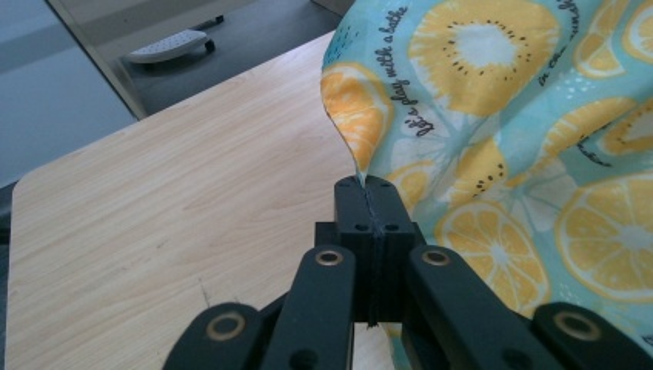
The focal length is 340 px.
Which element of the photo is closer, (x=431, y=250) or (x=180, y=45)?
(x=431, y=250)

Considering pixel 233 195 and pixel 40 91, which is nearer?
pixel 233 195

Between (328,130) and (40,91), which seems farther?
(40,91)

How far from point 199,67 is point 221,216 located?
5.143 feet

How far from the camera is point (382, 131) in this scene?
12.6 cm

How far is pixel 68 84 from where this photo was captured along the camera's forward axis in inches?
43.64

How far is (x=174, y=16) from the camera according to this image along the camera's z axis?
121.4cm

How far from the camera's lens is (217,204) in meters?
0.321

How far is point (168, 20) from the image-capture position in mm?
1208

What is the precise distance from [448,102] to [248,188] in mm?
238

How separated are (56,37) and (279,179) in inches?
45.12

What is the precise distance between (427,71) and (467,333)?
10.0cm

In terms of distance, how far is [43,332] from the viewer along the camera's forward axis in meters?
0.265

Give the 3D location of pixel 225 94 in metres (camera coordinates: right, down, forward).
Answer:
(-0.133, -0.119, 0.439)

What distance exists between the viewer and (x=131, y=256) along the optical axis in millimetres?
298

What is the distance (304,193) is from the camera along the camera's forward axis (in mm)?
315

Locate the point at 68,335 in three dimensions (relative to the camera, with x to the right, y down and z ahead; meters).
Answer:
(-0.202, 0.117, 0.259)

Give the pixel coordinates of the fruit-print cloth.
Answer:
(522, 139)
